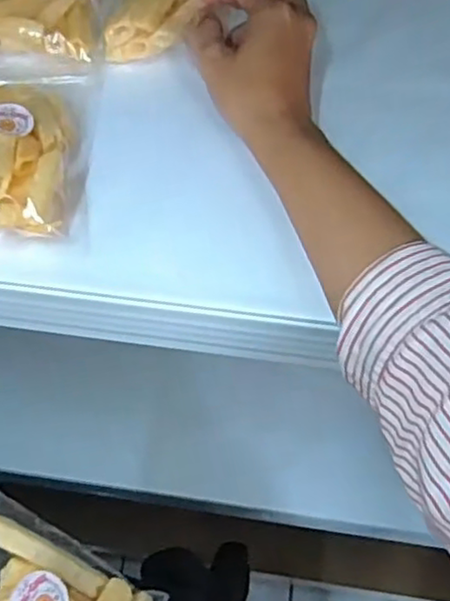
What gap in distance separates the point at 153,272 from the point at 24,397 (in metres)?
0.488

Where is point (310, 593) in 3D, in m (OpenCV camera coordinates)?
(0.149, 0.524, 1.234)

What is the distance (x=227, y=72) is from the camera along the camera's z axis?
0.384 metres

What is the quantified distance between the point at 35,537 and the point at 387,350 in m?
0.204

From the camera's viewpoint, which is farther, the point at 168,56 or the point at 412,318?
the point at 168,56

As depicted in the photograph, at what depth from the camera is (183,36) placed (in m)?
0.418

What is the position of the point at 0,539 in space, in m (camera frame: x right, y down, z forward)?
(-0.117, 0.124, 0.341)

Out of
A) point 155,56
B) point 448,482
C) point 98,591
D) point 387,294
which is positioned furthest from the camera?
point 155,56

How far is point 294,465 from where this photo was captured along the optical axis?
0.782 m

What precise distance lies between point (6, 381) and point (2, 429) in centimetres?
5.8

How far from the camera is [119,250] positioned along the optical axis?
390mm

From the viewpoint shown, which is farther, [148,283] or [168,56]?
[168,56]

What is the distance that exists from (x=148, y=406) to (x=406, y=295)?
56.8cm

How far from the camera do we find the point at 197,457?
80.8 cm

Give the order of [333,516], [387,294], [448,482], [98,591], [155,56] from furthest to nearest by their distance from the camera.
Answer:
[333,516]
[155,56]
[98,591]
[387,294]
[448,482]

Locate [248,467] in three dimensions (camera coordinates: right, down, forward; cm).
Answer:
(2.5, 19.4, 79.3)

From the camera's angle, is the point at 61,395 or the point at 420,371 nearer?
the point at 420,371

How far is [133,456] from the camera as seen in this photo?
80.7cm

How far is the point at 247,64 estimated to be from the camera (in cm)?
38.1

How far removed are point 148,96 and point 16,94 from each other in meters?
0.085

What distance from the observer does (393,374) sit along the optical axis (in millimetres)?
309

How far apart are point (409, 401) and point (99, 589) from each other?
19.2 centimetres

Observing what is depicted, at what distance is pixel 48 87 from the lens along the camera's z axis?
0.395 meters
